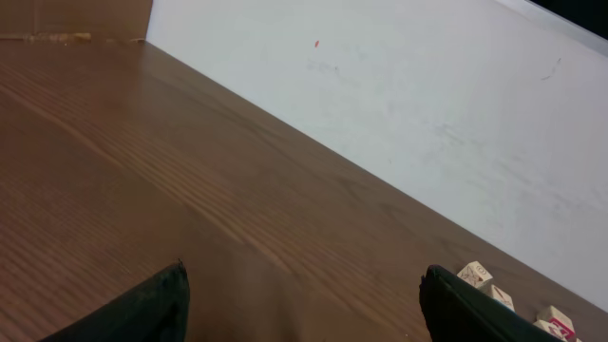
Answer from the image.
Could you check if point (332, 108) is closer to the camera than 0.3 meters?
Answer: No
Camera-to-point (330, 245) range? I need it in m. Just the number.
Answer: 0.383
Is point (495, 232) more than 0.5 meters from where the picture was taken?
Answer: Yes
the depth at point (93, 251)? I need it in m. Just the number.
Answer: 0.250
